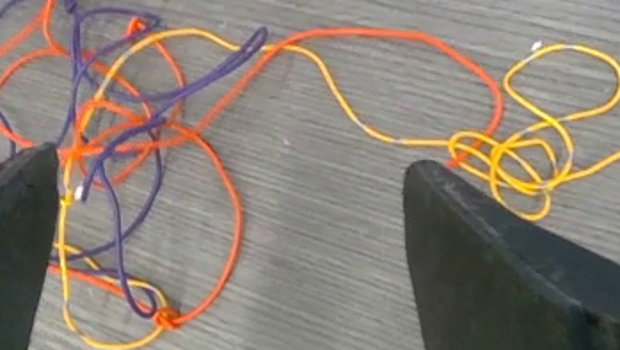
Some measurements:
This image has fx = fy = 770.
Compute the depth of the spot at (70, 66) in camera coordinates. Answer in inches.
~11.9 in
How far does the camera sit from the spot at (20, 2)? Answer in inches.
~12.3 in
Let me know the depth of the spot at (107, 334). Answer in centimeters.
~27.7 cm
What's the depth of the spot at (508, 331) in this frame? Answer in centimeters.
~9.7 cm
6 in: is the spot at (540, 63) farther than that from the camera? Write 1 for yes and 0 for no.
1
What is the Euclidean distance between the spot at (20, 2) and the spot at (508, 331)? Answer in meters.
~0.276 m
